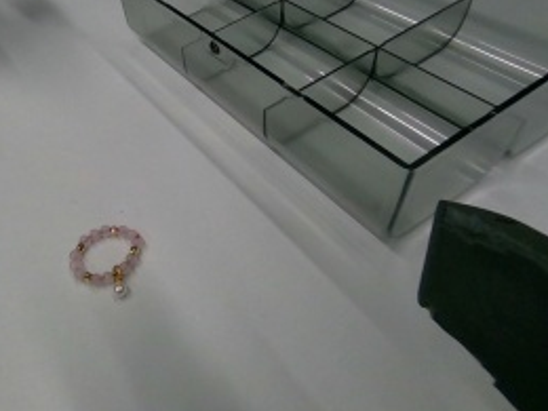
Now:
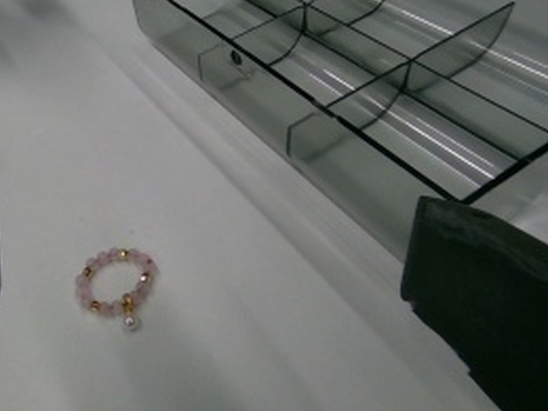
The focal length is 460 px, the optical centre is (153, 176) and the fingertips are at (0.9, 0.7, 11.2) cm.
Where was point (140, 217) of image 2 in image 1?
[129, 198]
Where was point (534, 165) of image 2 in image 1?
[476, 133]
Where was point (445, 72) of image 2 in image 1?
[413, 60]
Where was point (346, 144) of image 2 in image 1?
[321, 127]
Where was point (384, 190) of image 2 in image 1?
[357, 169]
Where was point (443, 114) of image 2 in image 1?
[410, 98]
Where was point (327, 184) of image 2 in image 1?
[304, 165]
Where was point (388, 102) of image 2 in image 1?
[359, 87]
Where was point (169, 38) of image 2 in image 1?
[157, 35]
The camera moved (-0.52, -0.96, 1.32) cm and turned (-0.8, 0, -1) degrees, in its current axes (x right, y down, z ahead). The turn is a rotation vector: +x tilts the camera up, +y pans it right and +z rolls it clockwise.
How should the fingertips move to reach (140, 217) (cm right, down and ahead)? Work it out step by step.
Same point in image 1: (129, 198)
Lens distortion: small
Corrected for the turn = (129, 198) rotated by (0.8, 0, 1) degrees = (129, 191)
Disparity in y = 191 - 217 = -26 px
Pixels from centre = 191 - 176 = 15 px
Depth = (focal length * move down - pixels from centre * move ahead) / disparity = (460 * (-0.96) - 15 * 1.32) / (-26) = (-441.6 - 19.8) / (-26) = -461.4 / (-26) = 17.7 cm
Right of the camera = (x - centre x) * depth / focal length = (140 - 153) * 17.7 / 460 = -0.5 cm
Down from the camera = (y - centre y) * depth / focal length = (217 - 176) * 17.7 / 460 = 1.6 cm
Offset = (right, down, depth) - fingertips = (-0.5, 1.6, 17.7) - (0.9, 0.7, 11.2) = (-1.4, 0.9, 6.5) cm
Between the fingers? no
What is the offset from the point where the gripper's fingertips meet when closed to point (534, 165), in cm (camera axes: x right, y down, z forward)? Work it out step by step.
Same point in image 1: (476, 133)
Lens distortion: small
Corrected for the turn = (476, 133) rotated by (0.8, 0, 1) degrees = (477, 132)
Disparity in x = 477 - 534 = -57 px
Pixels from centre = 477 - 153 = 324 px
Depth = (focal length * move right - pixels from centre * move ahead) / disparity = (460 * (-0.52) - 324 * 1.32) / (-57) = (-239.2 - 427.68) / (-57) = -666.88 / (-57) = 11.7 cm
Right of the camera = (x - centre x) * depth / focal length = (534 - 153) * 11.7 / 460 = 9.7 cm
Down from the camera = (y - centre y) * depth / focal length = (165 - 176) * 11.7 / 460 = -0.3 cm
Offset = (right, down, depth) - fingertips = (9.7, -0.3, 11.7) - (0.9, 0.7, 11.2) = (8.8, -1.0, 0.5) cm
Between the fingers? no
